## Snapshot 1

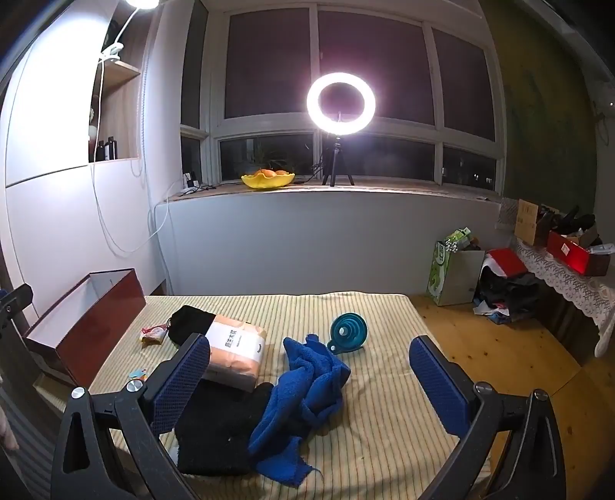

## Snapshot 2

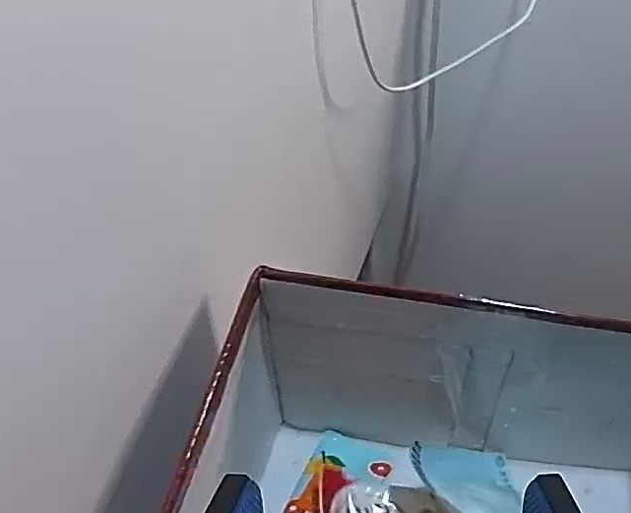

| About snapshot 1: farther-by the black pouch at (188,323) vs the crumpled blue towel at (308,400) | 15.2 cm |
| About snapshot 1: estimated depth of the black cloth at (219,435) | 19.4 cm |
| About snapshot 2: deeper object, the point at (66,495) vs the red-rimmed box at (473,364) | the red-rimmed box at (473,364) |
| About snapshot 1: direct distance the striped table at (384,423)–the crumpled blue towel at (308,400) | 10.3 cm |
